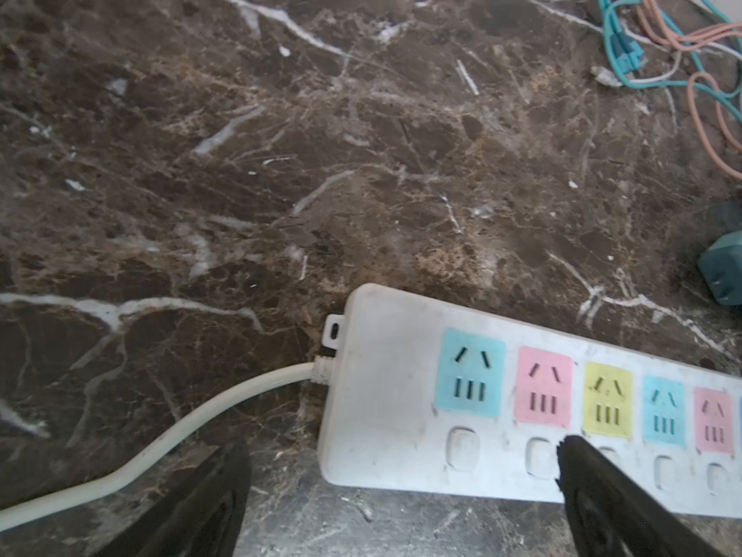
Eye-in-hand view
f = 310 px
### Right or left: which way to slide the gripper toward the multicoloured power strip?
Horizontally, the multicoloured power strip is offset from the gripper to the right.

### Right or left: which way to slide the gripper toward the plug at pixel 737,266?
Horizontally, the plug at pixel 737,266 is offset from the gripper to the right.

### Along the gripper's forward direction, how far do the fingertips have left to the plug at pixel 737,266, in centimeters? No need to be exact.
In the gripper's forward direction, the gap from the tips to the plug at pixel 737,266 measures 15 centimeters.

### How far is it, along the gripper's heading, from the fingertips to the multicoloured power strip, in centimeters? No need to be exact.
In the pointing direction, the distance still to close between the jaws and the multicoloured power strip is 5 centimeters.

